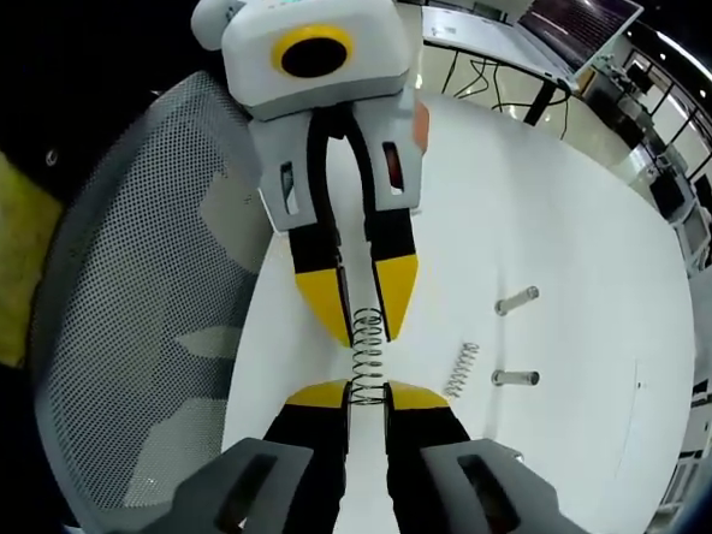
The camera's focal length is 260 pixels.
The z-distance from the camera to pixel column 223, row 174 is 21 centimetres.
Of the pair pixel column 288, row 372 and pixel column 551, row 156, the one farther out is pixel column 551, row 156.
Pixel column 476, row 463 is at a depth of 5 centimetres.
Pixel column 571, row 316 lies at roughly 23 centimetres from the camera.
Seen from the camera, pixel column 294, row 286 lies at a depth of 24 centimetres.
